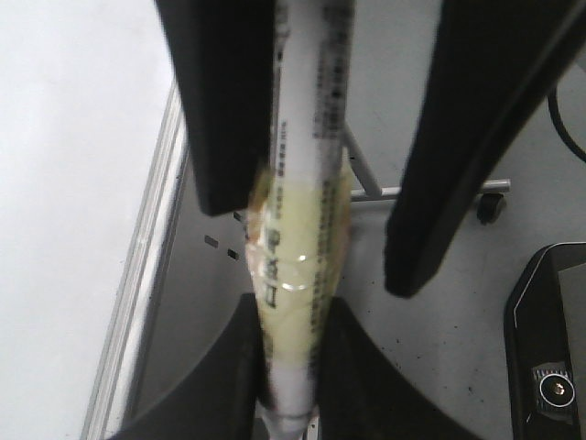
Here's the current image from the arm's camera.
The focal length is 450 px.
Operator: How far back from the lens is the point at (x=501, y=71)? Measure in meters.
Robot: 0.063 m
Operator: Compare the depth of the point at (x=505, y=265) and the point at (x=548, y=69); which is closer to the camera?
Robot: the point at (x=548, y=69)
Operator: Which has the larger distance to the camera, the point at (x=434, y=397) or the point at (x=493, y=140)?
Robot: the point at (x=434, y=397)
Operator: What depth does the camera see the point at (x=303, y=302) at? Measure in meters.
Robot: 0.101 m
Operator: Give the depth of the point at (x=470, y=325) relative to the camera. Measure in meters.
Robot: 0.963 m
